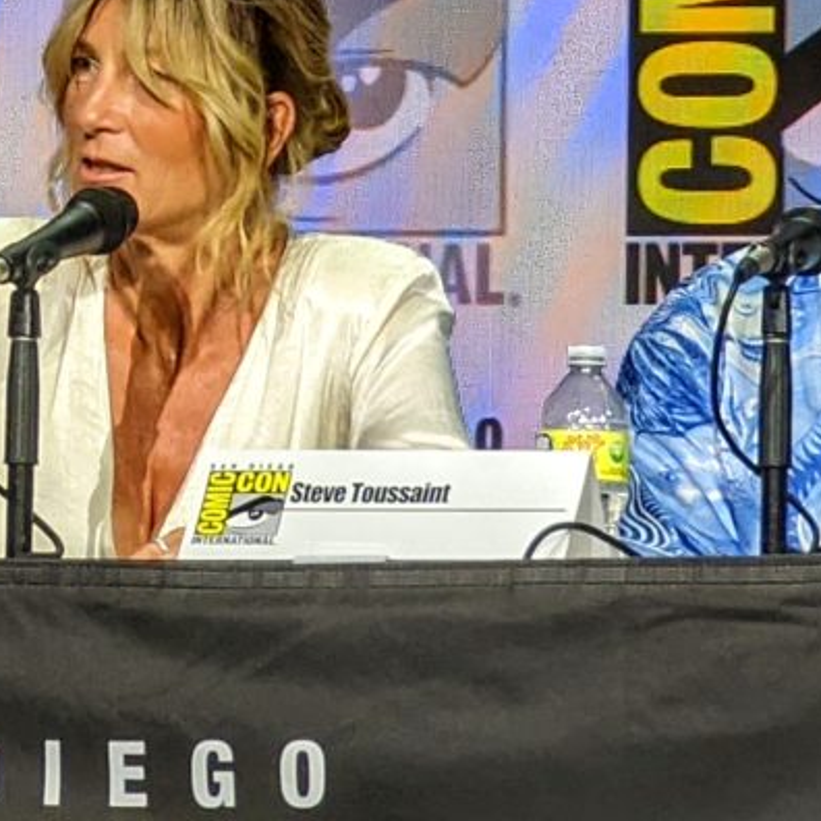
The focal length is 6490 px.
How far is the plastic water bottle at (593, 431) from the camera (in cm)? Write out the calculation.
Edge pixels: (596, 345), (596, 525)
True size ≈ 20.4 cm
Size in pixels = 525 - 345 = 180 px
Depth = focal length × true size / size in pixels = 6490 × 20.4 / 180 = 735.5 cm
